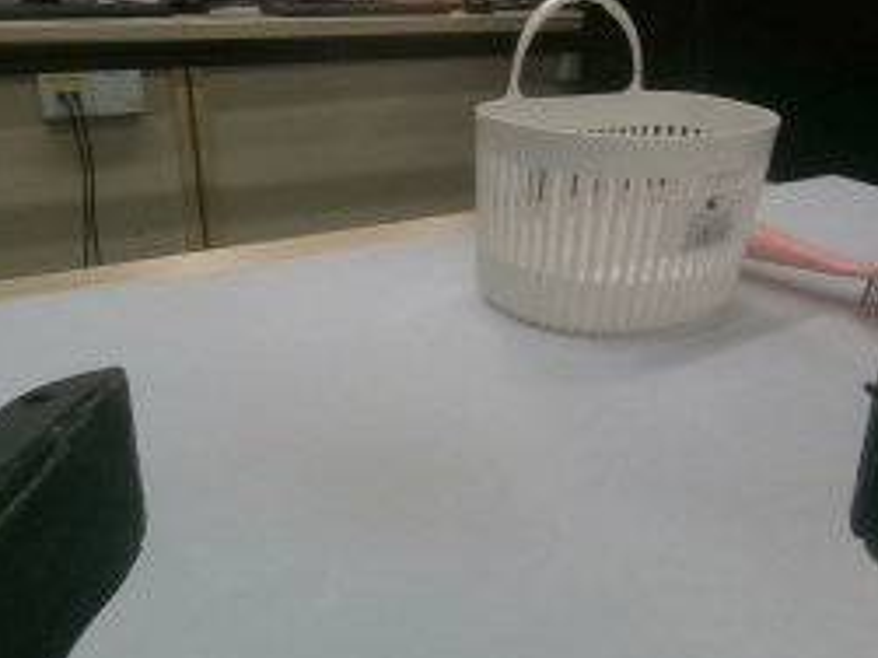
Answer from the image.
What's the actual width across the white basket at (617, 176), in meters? 0.136 meters
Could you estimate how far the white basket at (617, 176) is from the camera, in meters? 0.337 meters
